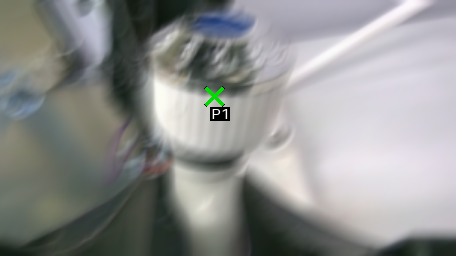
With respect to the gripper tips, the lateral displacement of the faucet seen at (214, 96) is 0.6 cm to the right.
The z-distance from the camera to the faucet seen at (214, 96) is 8.1 cm.
